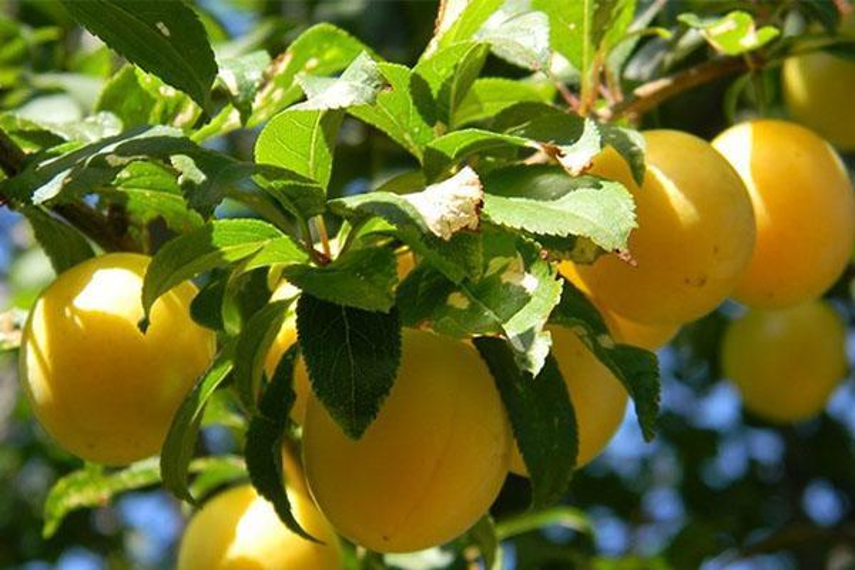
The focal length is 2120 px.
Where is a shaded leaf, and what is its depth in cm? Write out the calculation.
Pixel: (113, 485)
Edge pixels: (44, 503), (237, 458)
Span in pixels = √((237 - 44)² + (503 - 458)²) = 198 px
True span ≈ 4.1 cm
Distance from the camera = focal length · true span / span in pixels = 2120 · 4.1 / 198 = 43.9 cm
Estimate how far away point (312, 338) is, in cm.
33.0
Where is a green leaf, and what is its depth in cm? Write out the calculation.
Pixel: (272, 442)
Edge pixels: (285, 352), (285, 525)
Span in pixels = 525 - 352 = 173 px
True span ≈ 2.9 cm
Distance from the camera = focal length · true span / span in pixels = 2120 · 2.9 / 173 = 35.5 cm
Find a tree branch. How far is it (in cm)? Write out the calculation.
Pixel: (677, 84)
Edge pixels: (609, 117), (758, 61)
Span in pixels = √((758 - 609)² + (117 - 61)²) = 159 px
True span ≈ 3.2 cm
Distance from the camera = focal length · true span / span in pixels = 2120 · 3.2 / 159 = 42.7 cm
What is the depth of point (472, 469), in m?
0.341
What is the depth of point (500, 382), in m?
0.349
